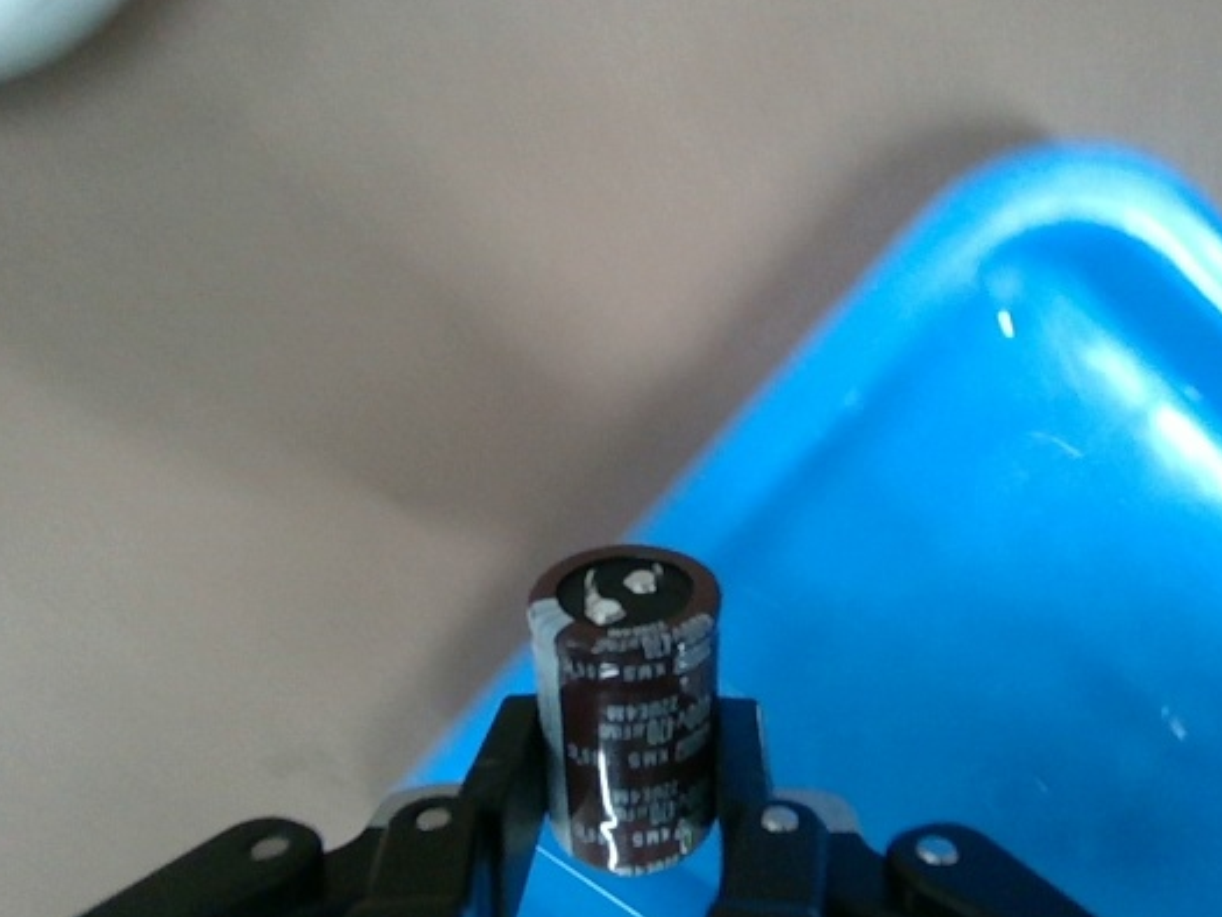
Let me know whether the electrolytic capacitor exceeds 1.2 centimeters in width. yes
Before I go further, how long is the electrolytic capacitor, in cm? Tip to tip, the electrolytic capacitor measures about 5.3 centimeters.
